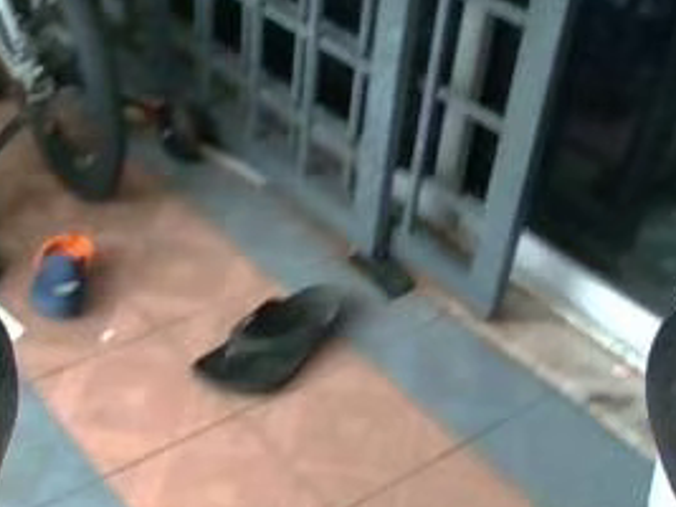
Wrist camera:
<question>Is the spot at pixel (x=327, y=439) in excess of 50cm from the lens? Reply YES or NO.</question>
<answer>YES.</answer>
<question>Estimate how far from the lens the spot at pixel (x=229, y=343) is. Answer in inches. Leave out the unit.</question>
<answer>50.1</answer>
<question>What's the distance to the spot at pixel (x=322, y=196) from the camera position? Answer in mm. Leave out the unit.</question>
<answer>1485</answer>
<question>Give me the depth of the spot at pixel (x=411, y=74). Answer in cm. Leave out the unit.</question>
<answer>132.3</answer>
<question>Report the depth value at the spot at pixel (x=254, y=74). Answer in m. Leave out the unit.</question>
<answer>1.547</answer>
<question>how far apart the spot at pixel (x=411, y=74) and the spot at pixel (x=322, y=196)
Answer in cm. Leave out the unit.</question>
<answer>24.5</answer>
